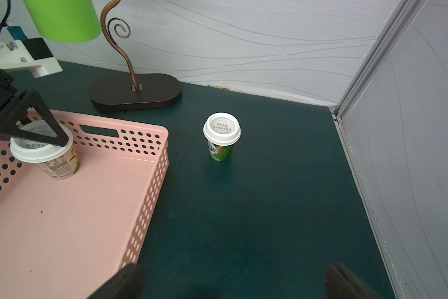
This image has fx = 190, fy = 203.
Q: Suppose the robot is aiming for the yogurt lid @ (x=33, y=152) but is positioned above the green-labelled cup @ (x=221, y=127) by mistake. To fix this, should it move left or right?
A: left
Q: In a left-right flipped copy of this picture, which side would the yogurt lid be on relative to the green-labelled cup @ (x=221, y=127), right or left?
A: right
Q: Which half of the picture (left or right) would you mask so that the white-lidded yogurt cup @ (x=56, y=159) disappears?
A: left
